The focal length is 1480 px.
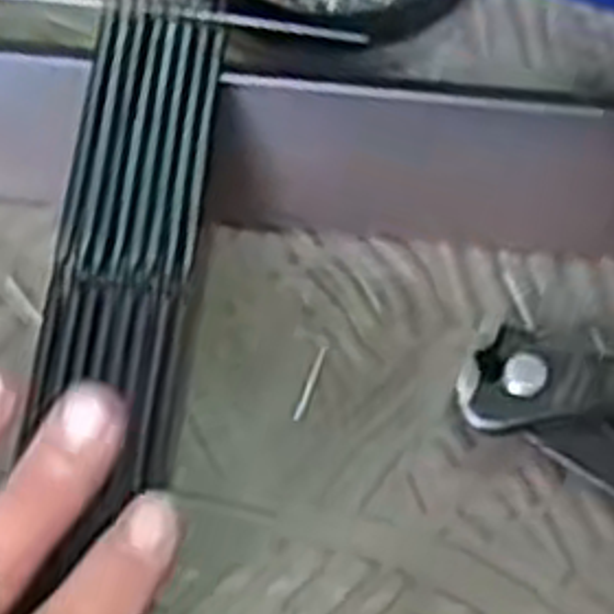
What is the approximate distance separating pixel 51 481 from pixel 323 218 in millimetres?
119

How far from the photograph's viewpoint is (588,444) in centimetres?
33.5

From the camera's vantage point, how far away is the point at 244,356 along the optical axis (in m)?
0.352

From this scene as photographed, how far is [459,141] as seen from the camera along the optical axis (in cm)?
37.2

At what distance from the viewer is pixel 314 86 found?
36.6cm

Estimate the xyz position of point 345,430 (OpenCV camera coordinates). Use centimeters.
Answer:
(0.9, 2.9, 34.3)

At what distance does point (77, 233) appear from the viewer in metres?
0.340

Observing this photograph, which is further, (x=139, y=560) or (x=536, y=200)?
(x=536, y=200)

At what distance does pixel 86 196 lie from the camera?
1.131ft

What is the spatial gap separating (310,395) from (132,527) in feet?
0.268

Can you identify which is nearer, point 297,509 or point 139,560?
point 139,560

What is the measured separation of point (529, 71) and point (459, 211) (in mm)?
51

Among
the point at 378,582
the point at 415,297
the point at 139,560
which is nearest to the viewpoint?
the point at 139,560

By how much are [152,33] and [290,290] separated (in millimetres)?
69

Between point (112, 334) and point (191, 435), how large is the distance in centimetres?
3.0

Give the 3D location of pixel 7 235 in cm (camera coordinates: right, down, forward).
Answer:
(-7.4, -1.7, 36.6)

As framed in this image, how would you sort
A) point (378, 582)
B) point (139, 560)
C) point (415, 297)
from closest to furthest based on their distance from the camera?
point (139, 560)
point (378, 582)
point (415, 297)

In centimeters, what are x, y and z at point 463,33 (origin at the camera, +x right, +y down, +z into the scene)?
(4.2, -7.2, 40.5)

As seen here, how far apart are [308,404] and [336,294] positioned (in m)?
0.031

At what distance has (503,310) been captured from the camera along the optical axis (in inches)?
14.29

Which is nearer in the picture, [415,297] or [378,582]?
[378,582]

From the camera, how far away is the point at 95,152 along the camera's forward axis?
34.7 centimetres

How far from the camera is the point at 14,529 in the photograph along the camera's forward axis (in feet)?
0.921
